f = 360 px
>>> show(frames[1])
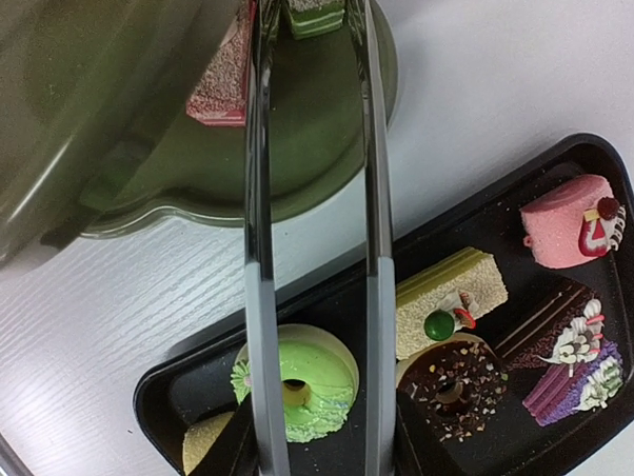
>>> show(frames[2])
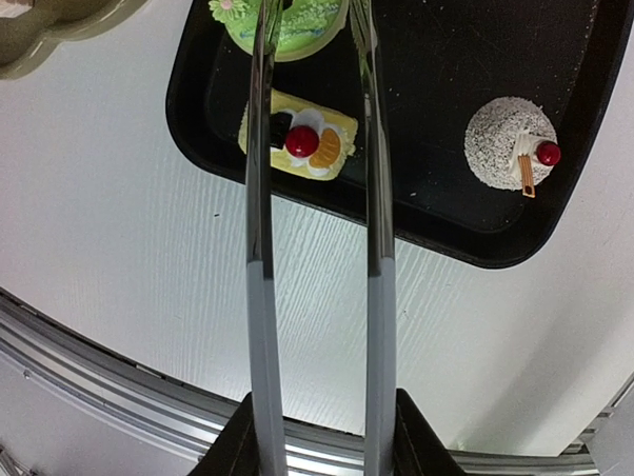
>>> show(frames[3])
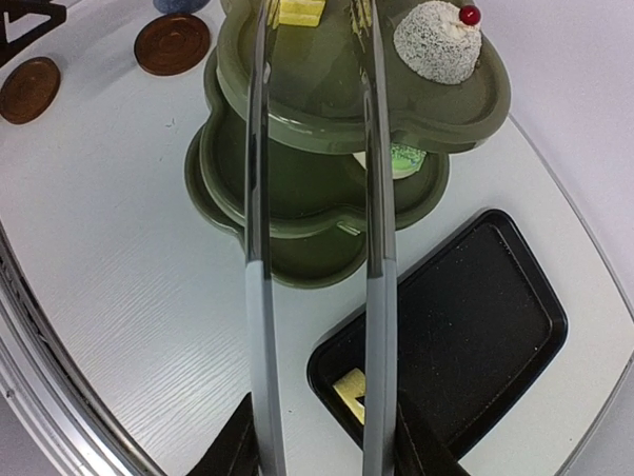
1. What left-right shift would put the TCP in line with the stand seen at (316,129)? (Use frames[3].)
left by 4 mm
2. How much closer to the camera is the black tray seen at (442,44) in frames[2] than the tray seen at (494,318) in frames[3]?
268 mm
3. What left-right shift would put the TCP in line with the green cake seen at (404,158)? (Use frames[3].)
right by 63 mm
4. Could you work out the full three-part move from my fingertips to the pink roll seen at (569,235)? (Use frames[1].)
right by 125 mm, up by 12 mm, forward by 77 mm
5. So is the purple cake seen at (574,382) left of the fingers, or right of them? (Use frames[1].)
right
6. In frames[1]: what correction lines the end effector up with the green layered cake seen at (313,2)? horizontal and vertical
left by 6 mm, up by 115 mm
